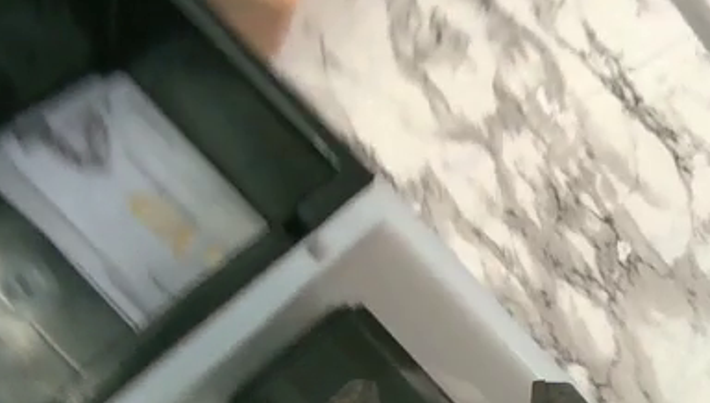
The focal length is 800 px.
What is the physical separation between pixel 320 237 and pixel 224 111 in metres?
0.07

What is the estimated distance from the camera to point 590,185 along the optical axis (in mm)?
390

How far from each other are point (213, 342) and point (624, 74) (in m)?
0.29

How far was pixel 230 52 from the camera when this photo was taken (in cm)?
27.4

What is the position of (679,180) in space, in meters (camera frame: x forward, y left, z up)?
(0.408, -0.172, 0.012)

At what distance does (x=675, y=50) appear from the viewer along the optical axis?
44.4cm

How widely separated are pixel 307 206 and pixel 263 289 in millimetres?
31

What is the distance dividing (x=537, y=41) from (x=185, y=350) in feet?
0.87

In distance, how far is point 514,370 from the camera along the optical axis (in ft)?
0.84

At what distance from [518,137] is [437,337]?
14.4cm

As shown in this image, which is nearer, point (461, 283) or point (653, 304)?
point (461, 283)

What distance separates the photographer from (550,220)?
374mm

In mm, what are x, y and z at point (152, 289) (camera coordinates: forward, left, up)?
(303, 72, -32)

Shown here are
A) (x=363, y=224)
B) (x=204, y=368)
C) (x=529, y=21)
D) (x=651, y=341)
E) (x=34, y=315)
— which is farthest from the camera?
(x=529, y=21)

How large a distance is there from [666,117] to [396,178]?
167mm

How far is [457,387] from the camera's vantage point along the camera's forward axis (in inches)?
11.42

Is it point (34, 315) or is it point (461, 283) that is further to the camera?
point (34, 315)

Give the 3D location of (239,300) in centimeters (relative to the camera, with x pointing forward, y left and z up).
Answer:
(23.7, 3.2, -2.9)

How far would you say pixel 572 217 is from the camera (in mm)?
379

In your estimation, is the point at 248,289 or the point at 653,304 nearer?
the point at 248,289

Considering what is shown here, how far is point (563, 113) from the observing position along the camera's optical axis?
40.2cm

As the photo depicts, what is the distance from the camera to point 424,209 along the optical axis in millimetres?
357

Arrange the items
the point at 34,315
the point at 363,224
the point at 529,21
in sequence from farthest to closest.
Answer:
the point at 529,21
the point at 34,315
the point at 363,224
